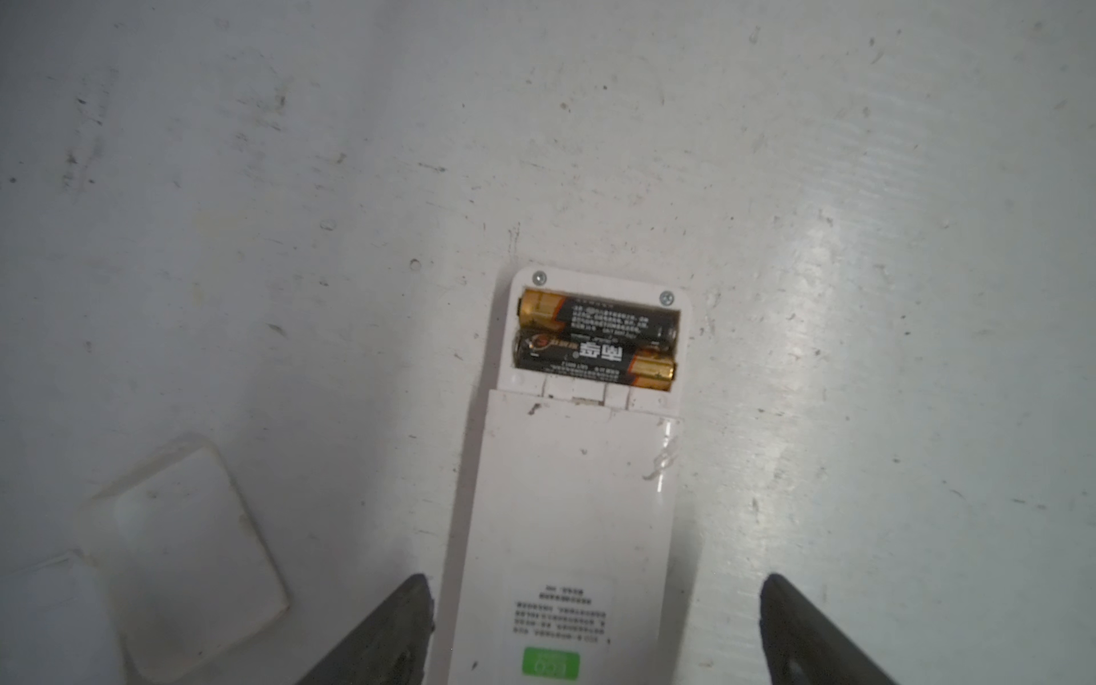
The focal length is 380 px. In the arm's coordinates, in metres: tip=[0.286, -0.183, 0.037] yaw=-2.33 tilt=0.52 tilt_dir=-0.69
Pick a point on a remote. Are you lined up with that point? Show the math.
Remote: pixel (569, 504)
Going straight down, the gripper lands at: (586, 572)
Error right in the image ≈ -0.004 m
Error up in the image ≈ 0.017 m
Image right, in the arm's axes = (cos(yaw), sin(yaw)) = (cos(-2.33), sin(-2.33)) = (-0.688, -0.725)
Image up, in the arm's axes = (-sin(yaw), cos(yaw)) = (0.725, -0.688)
Move = error right × image right + error up × image up = -0.004 × (-0.688, -0.725) + 0.017 × (0.725, -0.688) = (0.015, -0.009) m
New position = tip + move = (0.286, -0.183) + (0.015, -0.009) = (0.301, -0.192) m
Distance to move = √(0.015² + (-0.009)²) = 0.017 m
Lined up (within 0.02 m)? 0.017 < 0.02, so yes
